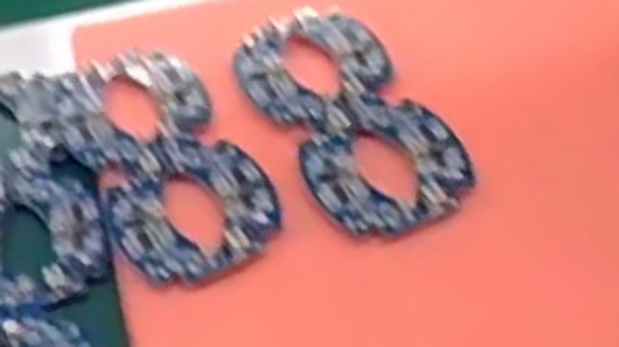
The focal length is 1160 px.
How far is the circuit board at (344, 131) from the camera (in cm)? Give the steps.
Opposite edges: (281, 20), (427, 225)
True span ≈ 10.8 cm
Span in pixels = sqrt((427 - 281)^2 + (225 - 20)^2) = 252 px
Distance = focal length * true span / span in pixels = 1160 * 10.8 / 252 = 49.7 cm
